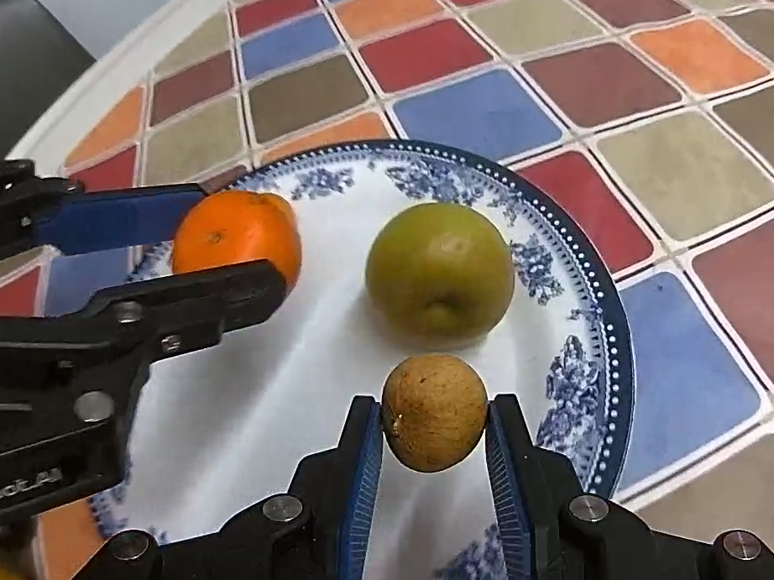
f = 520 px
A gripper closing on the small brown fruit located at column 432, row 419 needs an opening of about 0.9 inches.
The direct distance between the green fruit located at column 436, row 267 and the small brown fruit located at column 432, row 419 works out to 2.3 inches.
